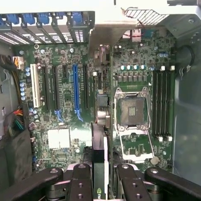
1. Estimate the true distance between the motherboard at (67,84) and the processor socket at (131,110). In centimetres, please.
14.3
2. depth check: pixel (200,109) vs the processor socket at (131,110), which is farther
processor socket at (131,110)
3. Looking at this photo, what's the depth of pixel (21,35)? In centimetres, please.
25.4
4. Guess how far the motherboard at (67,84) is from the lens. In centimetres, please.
33.6
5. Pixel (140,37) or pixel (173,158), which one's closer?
pixel (140,37)
